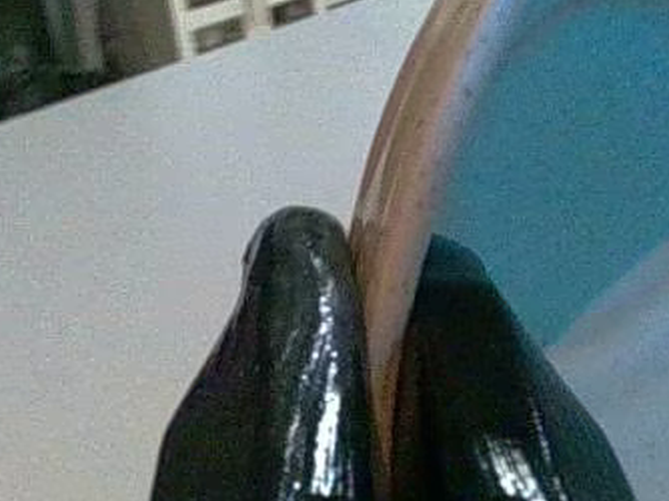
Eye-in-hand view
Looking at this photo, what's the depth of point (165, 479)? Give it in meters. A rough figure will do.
About 0.07 m.

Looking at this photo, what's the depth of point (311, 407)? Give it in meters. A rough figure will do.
About 0.06 m.

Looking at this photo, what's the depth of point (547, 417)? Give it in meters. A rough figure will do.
About 0.07 m.

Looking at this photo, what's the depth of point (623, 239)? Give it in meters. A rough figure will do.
About 0.14 m.

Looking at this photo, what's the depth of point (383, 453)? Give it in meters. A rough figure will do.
About 0.07 m.

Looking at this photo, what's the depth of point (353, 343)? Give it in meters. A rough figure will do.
About 0.07 m.

